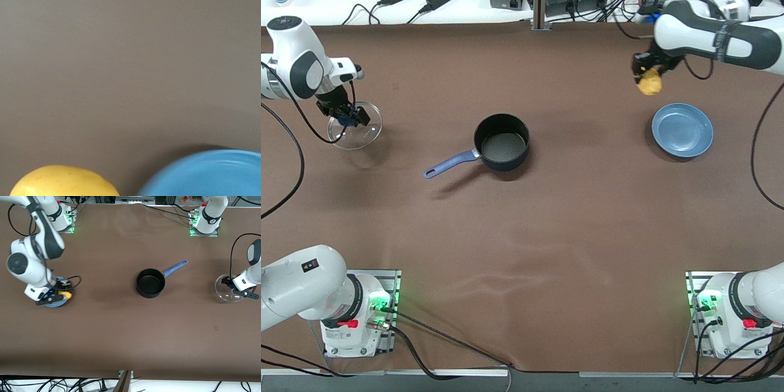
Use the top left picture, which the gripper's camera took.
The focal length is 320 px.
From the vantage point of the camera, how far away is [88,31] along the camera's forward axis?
33.7 cm

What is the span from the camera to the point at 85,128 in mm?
344

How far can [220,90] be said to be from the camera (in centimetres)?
34.5

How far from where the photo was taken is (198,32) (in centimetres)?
34.1

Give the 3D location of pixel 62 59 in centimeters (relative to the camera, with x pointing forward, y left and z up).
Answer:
(33.8, 7.4, 4.1)

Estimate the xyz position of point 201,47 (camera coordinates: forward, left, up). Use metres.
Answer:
(0.342, -0.072, 0.052)

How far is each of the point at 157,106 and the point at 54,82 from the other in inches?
4.52

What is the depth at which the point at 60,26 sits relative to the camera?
335 mm

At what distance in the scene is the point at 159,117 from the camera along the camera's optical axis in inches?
13.60

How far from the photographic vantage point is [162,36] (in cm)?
34.0

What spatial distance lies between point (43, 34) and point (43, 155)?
0.436 ft

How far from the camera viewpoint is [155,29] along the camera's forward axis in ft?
1.113

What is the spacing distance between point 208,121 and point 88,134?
0.428 ft

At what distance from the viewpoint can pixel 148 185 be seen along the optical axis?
1.114 ft

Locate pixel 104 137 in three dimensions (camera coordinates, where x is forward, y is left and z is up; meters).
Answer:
(0.345, 0.029, -0.044)

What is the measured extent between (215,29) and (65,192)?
0.264m

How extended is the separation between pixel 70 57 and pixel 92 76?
0.032 meters

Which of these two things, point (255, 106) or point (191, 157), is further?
point (255, 106)

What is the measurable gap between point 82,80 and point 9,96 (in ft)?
0.276
